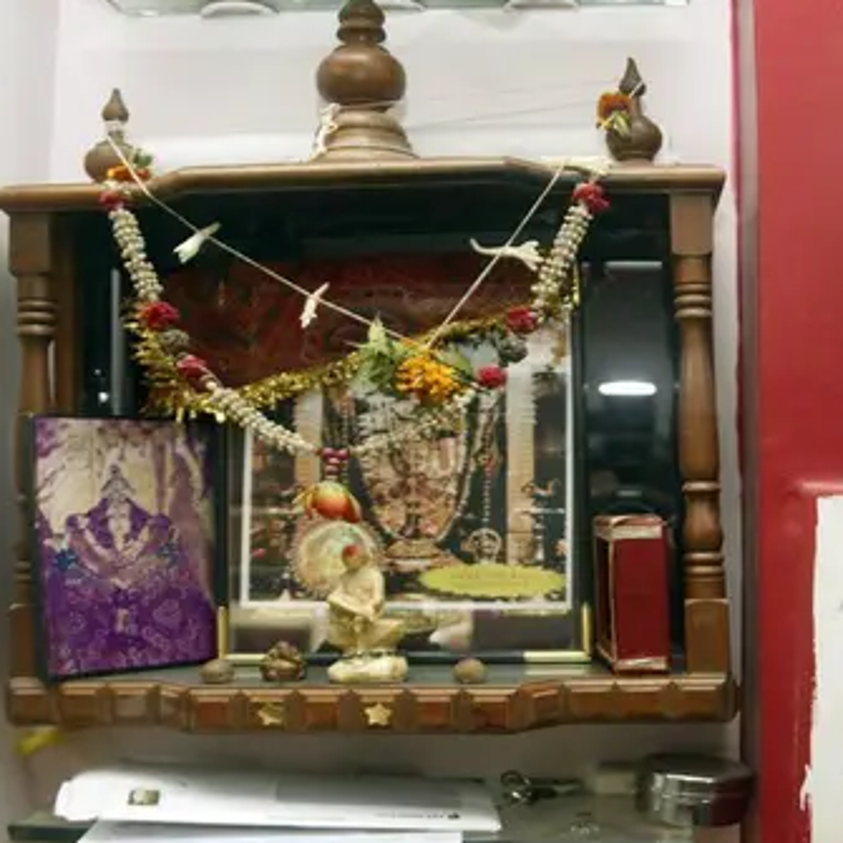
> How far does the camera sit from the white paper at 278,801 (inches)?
about 44.3in
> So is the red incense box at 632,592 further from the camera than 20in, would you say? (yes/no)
yes
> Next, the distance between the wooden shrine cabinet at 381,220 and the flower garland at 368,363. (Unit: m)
about 0.136m
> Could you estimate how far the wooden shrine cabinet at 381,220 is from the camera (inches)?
about 46.4in
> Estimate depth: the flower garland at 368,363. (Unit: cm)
about 110.2cm
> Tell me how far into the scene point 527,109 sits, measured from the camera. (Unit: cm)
about 123.9cm
